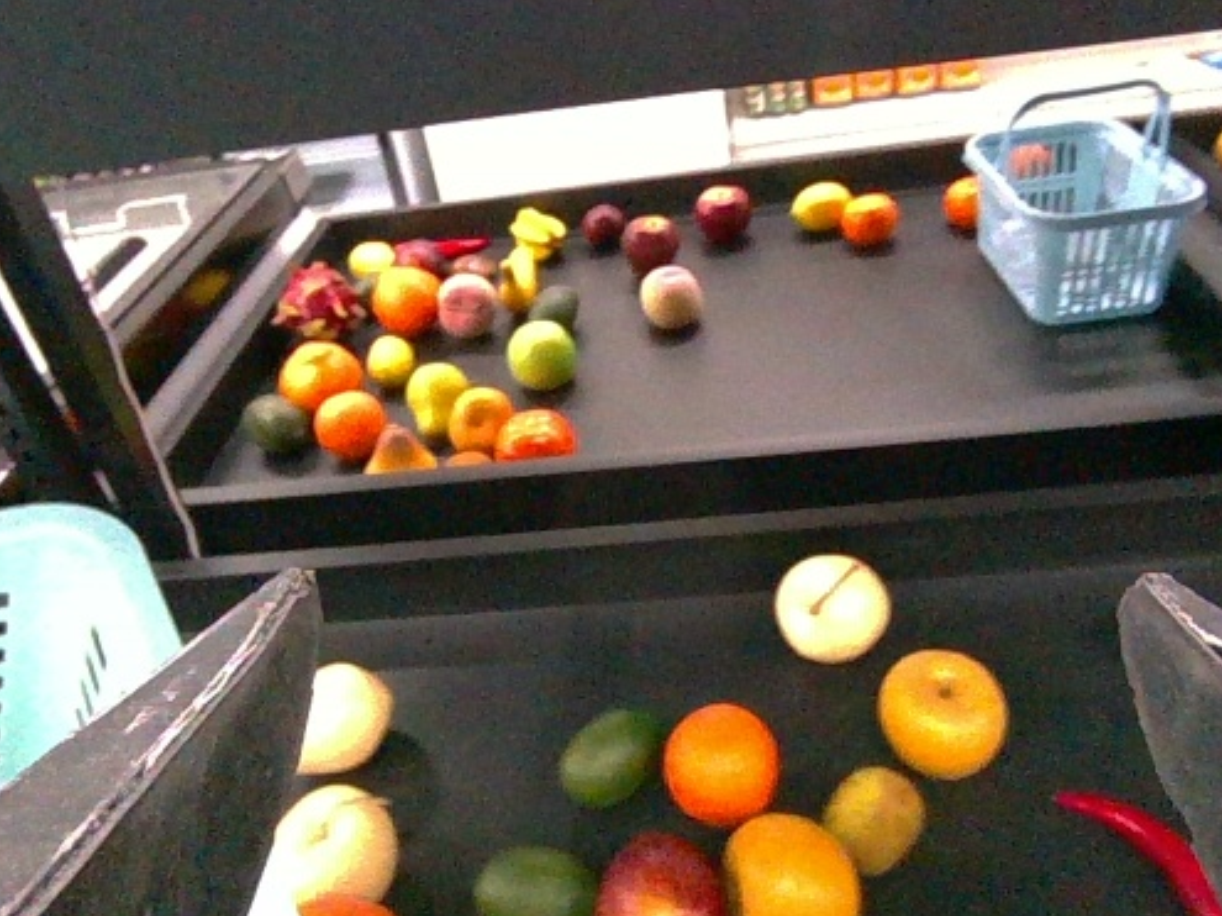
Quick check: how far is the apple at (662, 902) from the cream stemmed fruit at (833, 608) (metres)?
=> 0.289 metres
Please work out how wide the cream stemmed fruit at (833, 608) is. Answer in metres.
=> 0.096 metres
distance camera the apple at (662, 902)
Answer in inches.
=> 23.7 inches
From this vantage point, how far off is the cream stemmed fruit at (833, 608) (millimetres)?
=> 812 millimetres
